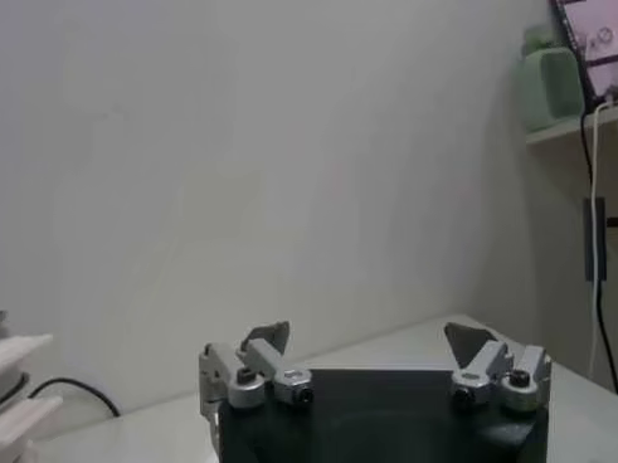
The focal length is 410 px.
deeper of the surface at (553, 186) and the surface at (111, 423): the surface at (553, 186)
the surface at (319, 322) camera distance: 68.4 cm
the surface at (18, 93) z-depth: 62.4 cm
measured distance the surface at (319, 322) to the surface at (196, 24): 50.2 cm
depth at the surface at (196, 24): 64.2 cm
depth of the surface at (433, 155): 69.8 cm
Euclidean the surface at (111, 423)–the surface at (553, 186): 83.8 cm
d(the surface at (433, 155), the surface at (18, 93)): 63.3 cm
